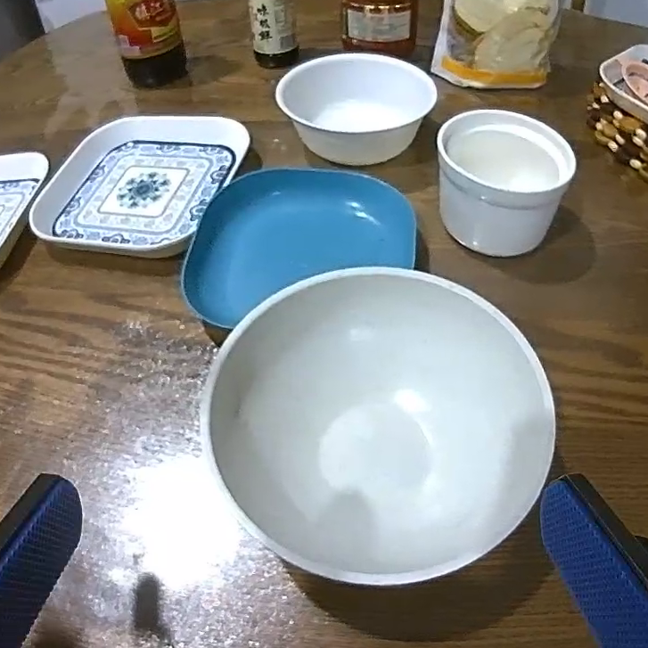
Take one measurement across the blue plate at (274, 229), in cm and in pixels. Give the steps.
Actual size: about 14.5 cm
Edge pixels: (182, 270), (404, 196)
Size in pixels = sqrt((404 - 182)^2 + (270 - 196)^2) = 234 px
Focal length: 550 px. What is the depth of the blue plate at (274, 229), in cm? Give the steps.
Depth = focal length * actual size / size in pixels = 550 * 14.5 / 234 = 34.1 cm
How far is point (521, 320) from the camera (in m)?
0.302
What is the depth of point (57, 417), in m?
0.279
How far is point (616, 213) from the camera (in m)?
0.353
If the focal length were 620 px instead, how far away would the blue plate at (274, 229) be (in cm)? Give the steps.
Depth = focal length * actual size / size in pixels = 620 * 14.5 / 234 = 38.4 cm
